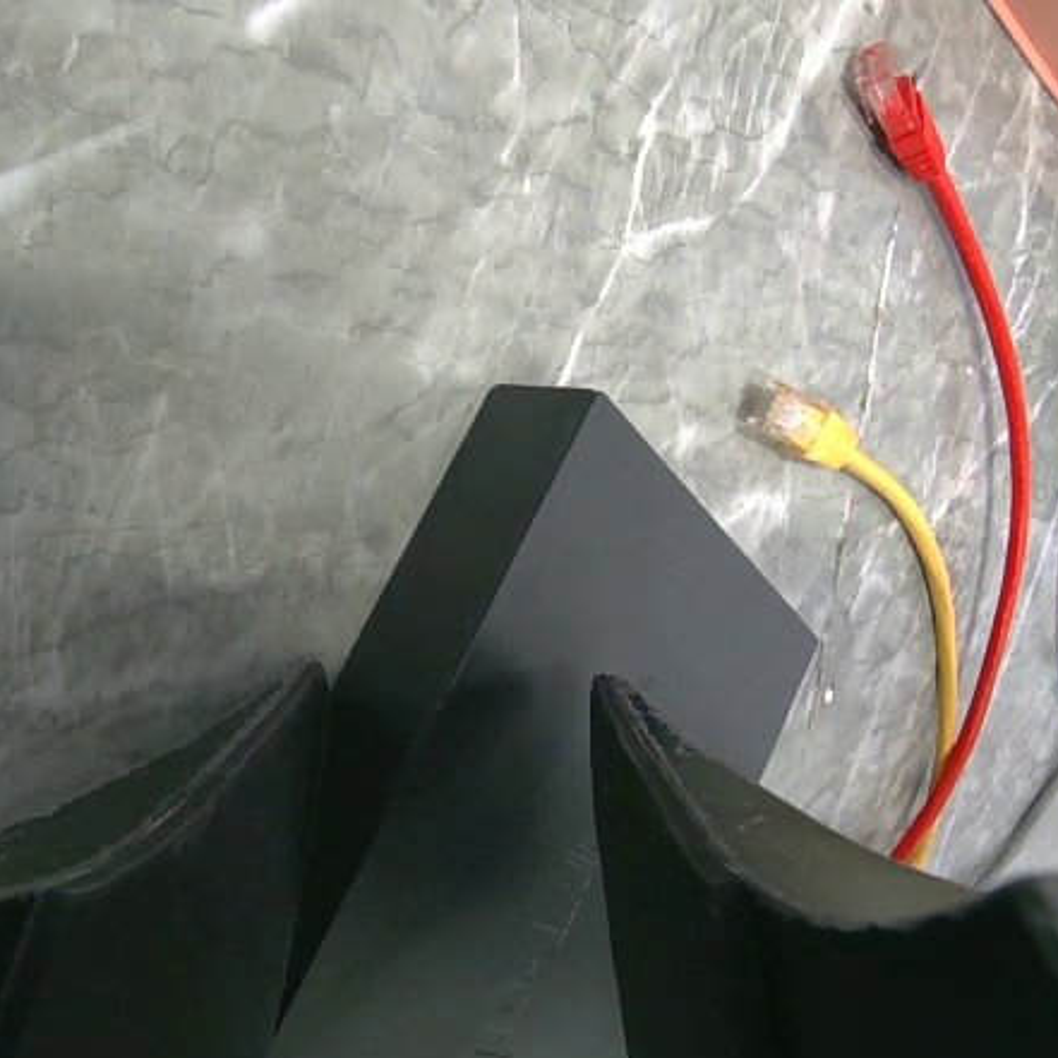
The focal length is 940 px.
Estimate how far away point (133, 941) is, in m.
0.07
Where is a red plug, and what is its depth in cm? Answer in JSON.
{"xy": [896, 109], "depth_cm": 23.5}
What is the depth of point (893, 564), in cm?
29.4
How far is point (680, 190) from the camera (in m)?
0.19
